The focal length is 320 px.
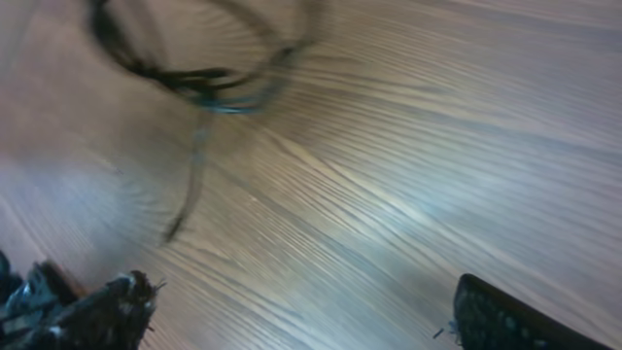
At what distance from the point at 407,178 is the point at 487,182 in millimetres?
73

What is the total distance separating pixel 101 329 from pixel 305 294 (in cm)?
29.9

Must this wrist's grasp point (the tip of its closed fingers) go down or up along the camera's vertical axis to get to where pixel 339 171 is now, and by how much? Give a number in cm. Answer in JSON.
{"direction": "up", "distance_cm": 3.7}

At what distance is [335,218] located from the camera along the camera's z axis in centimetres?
34.9

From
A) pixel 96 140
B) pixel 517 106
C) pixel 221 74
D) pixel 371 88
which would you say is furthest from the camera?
pixel 96 140

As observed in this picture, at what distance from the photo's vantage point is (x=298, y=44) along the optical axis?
0.40 meters

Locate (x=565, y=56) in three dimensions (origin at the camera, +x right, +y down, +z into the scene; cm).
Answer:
(23.8, -10.8, 28.9)

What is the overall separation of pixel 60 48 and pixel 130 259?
1.526 feet

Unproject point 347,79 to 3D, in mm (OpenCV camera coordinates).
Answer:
(46, -111, 370)

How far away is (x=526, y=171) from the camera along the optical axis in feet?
0.94

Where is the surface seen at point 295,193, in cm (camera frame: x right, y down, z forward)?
(-1.4, 2.4, 37.2)

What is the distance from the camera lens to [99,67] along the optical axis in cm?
55.7

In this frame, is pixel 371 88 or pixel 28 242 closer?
pixel 371 88

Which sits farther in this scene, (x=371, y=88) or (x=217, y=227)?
(x=217, y=227)

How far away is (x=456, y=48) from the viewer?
32.8cm

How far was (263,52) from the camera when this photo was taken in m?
0.42

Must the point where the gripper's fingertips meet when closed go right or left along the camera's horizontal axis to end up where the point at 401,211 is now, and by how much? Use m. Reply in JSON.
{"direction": "right", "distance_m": 0.096}

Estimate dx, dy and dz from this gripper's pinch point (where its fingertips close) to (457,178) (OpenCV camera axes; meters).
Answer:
(0.146, -0.030, 0.213)

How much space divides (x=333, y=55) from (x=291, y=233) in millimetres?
219

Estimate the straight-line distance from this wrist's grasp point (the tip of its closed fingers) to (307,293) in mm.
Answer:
272

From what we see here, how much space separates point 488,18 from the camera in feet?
1.05

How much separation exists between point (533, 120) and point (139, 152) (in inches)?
20.03

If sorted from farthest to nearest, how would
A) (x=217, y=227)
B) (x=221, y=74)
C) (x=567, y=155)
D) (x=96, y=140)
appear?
(x=96, y=140), (x=221, y=74), (x=217, y=227), (x=567, y=155)

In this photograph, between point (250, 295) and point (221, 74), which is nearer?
point (250, 295)

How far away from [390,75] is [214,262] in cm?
31.2

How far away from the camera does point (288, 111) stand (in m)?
0.39

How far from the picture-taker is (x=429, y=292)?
0.992 ft
